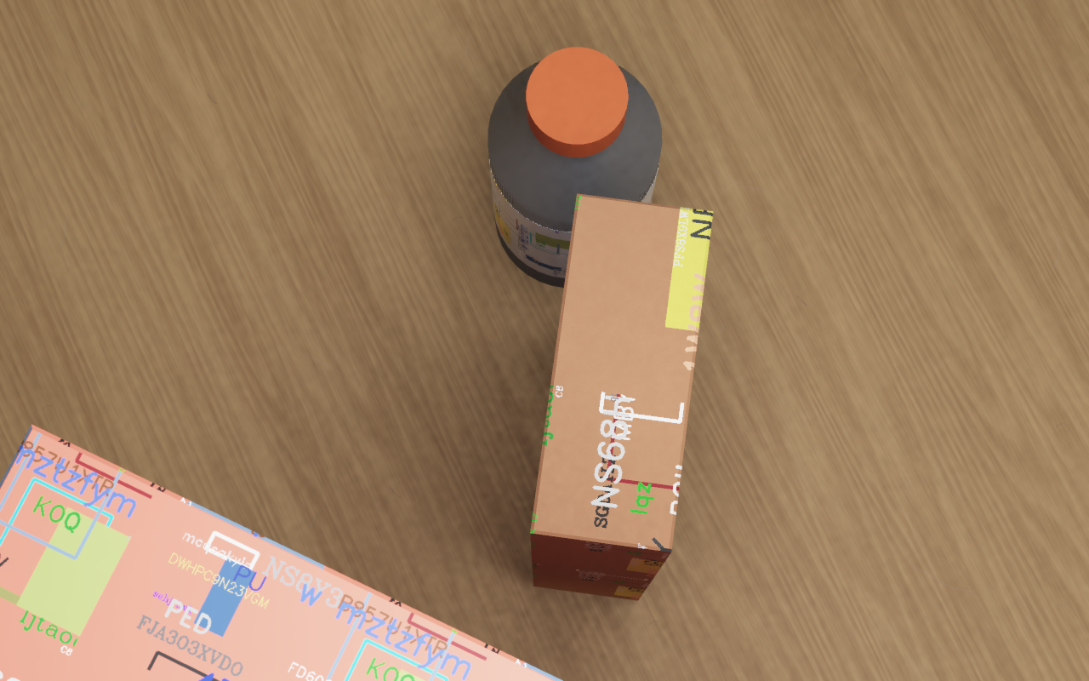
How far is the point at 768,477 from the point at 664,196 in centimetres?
10.8

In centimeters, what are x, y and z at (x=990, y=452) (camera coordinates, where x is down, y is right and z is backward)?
(3.9, 15.6, -67.4)

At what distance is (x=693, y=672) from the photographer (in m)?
0.66

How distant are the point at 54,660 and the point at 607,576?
0.26 metres

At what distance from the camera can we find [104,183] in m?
0.69

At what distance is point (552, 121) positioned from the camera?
562 millimetres

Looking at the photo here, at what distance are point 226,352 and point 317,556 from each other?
0.261ft

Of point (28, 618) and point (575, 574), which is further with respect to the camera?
point (575, 574)

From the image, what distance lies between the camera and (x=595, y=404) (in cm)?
49.8

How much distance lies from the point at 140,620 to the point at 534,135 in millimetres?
263

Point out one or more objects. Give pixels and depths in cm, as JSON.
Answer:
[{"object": "bottle", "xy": [567, 152], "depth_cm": 57.0}]

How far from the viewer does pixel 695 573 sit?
2.183 ft

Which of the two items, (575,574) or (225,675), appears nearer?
(225,675)

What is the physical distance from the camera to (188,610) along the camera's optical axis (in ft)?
1.14

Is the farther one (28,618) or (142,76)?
(142,76)

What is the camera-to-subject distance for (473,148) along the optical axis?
0.70m

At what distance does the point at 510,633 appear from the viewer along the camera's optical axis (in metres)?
0.66

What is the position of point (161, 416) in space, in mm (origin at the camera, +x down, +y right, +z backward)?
(27, -135, -676)
